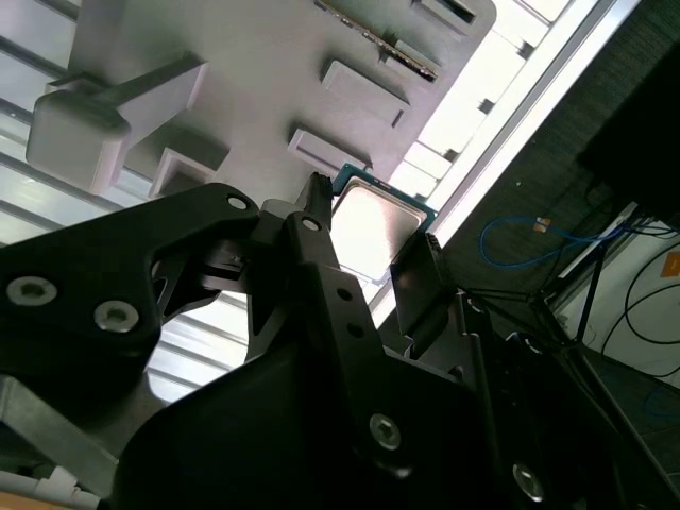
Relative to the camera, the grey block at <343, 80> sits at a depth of 26 cm.
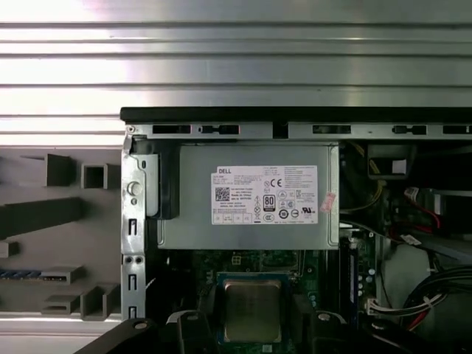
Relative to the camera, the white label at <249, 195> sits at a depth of 21 cm.
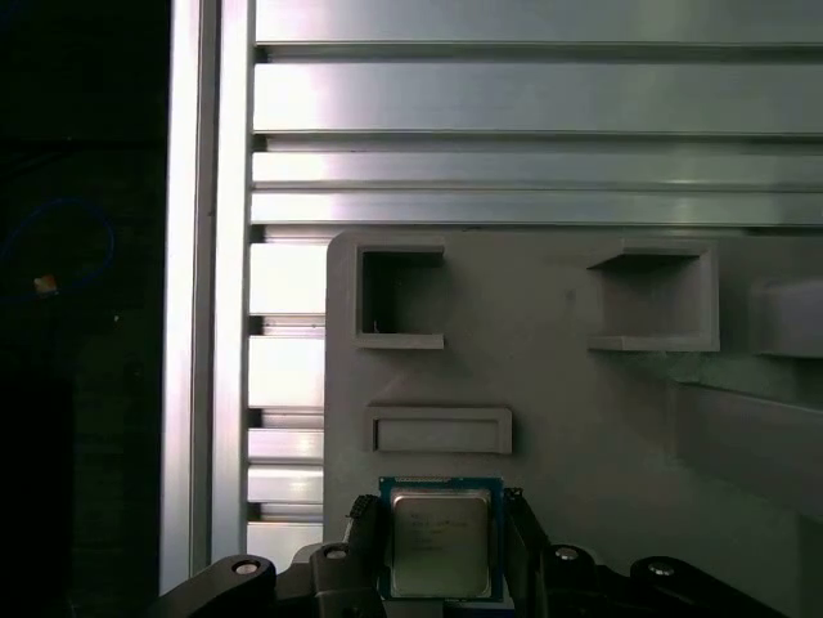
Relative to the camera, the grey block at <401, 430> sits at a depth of 20 cm.
